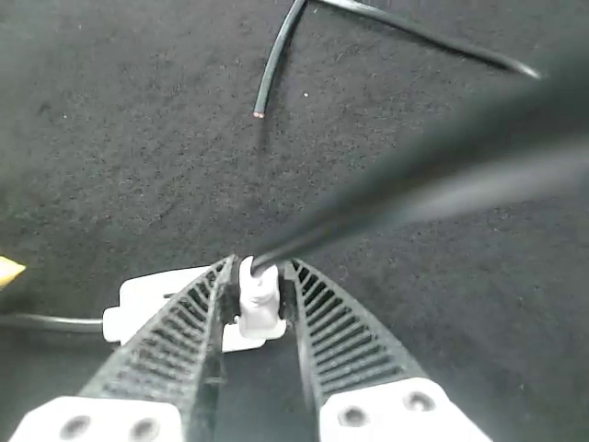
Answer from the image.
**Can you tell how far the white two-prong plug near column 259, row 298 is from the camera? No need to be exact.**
0.12 meters

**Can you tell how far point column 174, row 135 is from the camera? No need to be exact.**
0.20 meters

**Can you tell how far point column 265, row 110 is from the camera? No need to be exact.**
0.20 meters

